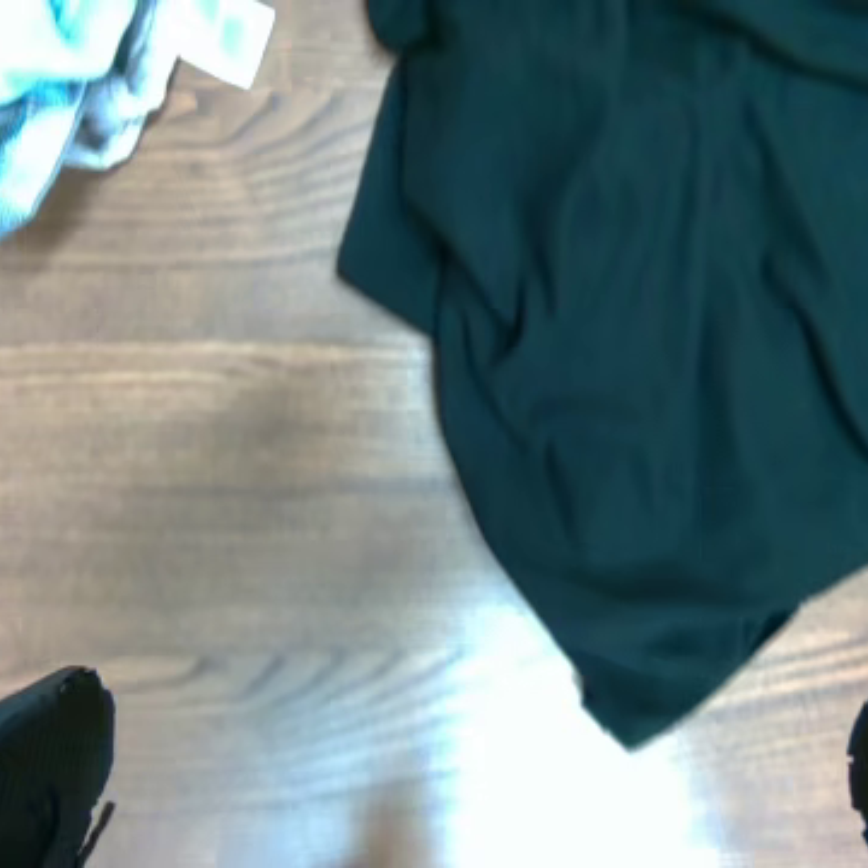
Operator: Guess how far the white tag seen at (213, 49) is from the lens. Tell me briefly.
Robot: Roughly 0.375 m.
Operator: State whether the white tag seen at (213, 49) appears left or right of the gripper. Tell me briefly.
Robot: Confirmed: left.
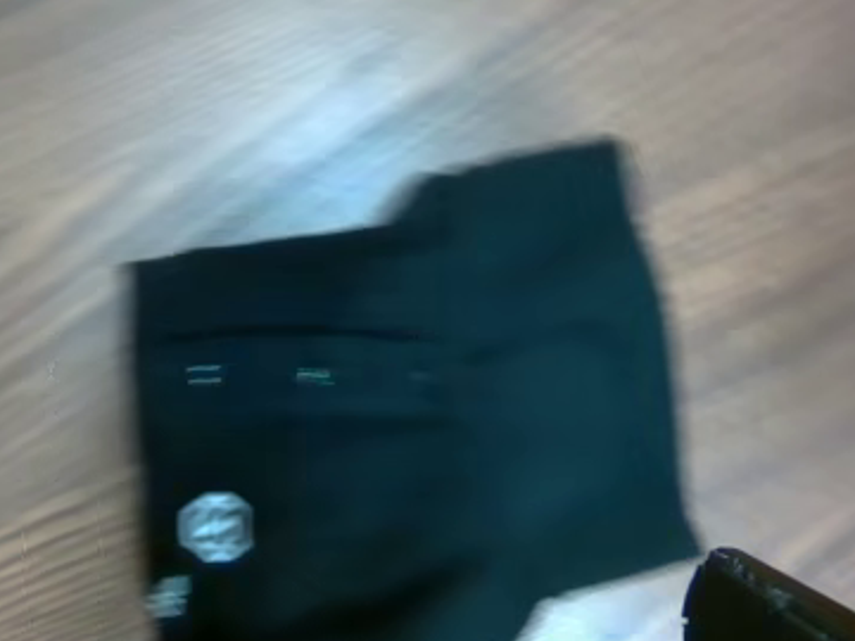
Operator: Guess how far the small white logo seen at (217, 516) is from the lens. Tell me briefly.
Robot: Roughly 0.323 m.
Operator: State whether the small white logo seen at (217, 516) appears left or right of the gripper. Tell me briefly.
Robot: Confirmed: left.
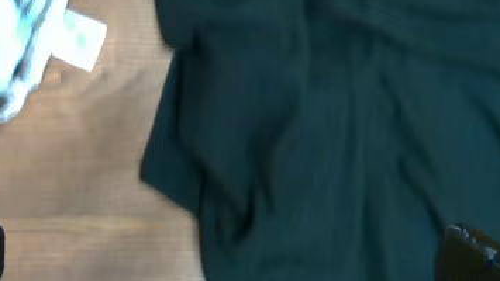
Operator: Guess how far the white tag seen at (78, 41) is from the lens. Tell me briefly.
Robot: Roughly 0.384 m.
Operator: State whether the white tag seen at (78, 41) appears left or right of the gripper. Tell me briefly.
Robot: Confirmed: left.
